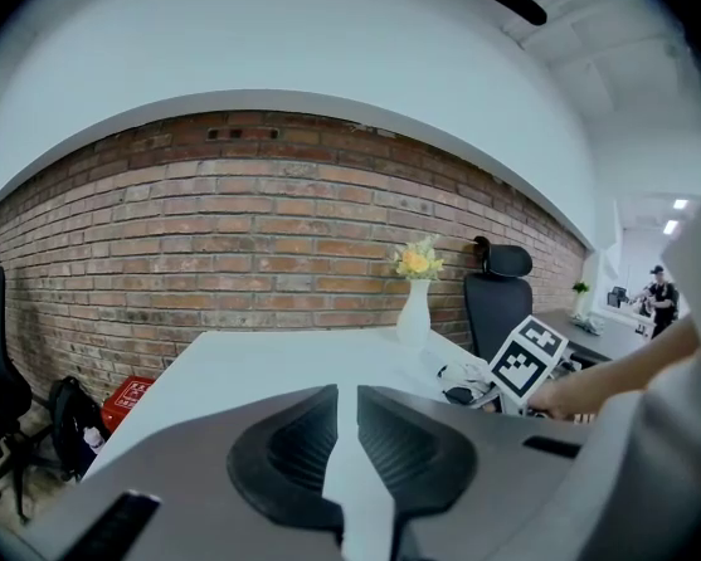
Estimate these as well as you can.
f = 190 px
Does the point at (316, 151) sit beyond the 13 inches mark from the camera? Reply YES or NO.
YES
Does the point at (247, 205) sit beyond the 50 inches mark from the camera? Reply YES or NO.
NO
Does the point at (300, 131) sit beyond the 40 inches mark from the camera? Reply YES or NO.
NO
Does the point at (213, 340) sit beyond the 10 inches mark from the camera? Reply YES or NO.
YES
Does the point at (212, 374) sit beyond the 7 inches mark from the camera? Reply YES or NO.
YES
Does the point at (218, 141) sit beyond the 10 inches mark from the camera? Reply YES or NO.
YES
